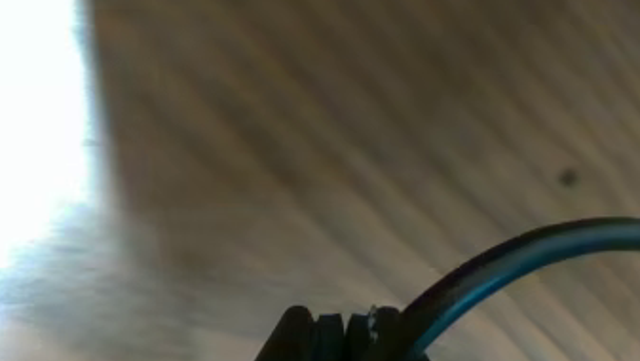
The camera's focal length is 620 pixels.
How far is the surface at (217, 114) from the surface at (217, 227), in centimeters? Answer in a sentence. Answer: I'd say 2.3 centimeters.
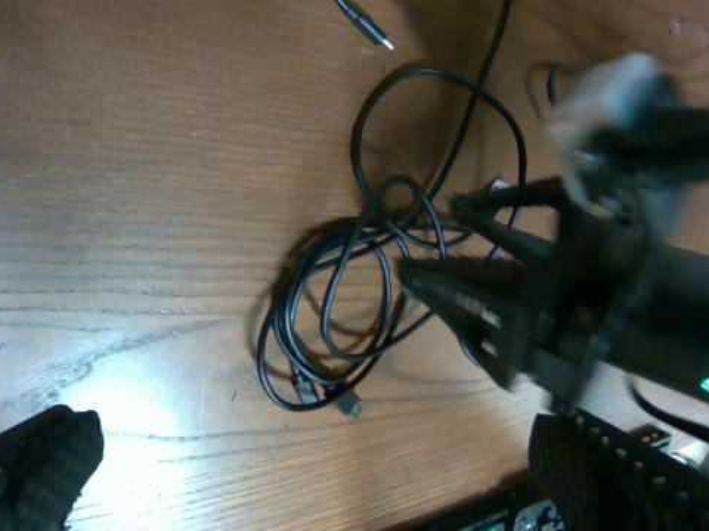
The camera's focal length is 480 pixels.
How far is the surface at (553, 338) from the surface at (579, 307), in centimeters? Answer in a sentence. Answer: I'd say 1.6 centimeters.
